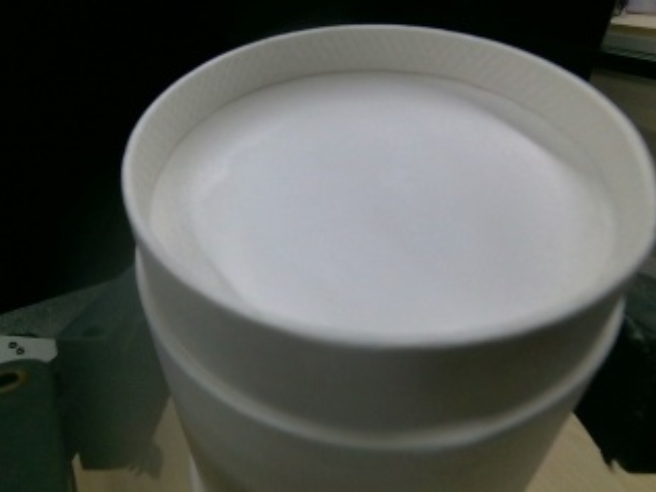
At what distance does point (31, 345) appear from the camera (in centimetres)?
27.8

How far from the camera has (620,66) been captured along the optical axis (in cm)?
108.5

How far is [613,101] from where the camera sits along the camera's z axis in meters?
1.479

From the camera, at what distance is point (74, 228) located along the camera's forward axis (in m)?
1.139

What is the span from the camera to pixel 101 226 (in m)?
1.164

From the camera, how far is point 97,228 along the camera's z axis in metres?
1.165

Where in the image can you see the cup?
(394, 267)

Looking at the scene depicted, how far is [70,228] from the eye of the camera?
3.718 ft
